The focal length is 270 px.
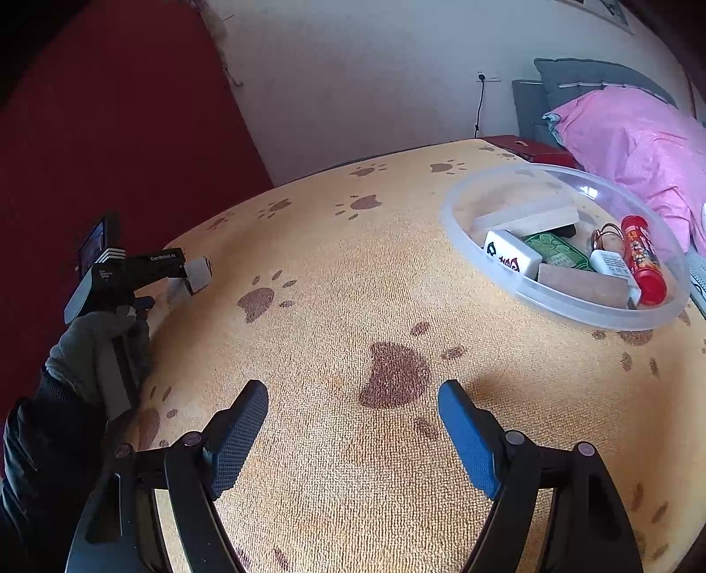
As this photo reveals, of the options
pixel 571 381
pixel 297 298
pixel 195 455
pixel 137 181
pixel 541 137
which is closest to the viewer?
pixel 195 455

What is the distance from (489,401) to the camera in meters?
0.119

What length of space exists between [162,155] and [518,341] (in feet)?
3.102

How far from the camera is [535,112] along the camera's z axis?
94.8cm

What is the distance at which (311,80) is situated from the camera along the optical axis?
105.7 centimetres

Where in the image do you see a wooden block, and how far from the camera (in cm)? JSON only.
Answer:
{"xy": [528, 218], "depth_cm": 15.8}

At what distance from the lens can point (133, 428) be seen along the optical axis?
16.8 cm

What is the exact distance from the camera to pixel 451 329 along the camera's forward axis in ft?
0.514

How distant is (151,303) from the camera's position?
317mm

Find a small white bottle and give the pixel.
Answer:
(610, 263)

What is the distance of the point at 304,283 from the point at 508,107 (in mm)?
1712

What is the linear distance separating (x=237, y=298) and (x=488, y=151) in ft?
1.469

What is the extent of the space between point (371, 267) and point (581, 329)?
0.165m

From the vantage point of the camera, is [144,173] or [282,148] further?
[282,148]

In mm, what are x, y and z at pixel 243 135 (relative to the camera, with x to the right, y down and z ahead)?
(-599, -945, 1147)

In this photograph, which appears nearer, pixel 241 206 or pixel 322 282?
pixel 322 282

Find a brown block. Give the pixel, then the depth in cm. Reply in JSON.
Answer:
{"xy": [582, 284], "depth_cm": 11.0}

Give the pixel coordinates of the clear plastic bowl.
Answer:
[570,309]

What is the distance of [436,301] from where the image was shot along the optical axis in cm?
17.5

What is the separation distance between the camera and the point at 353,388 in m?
0.148

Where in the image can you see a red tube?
[642,260]

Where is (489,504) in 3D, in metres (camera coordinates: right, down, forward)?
(0.058, 0.084, 0.085)
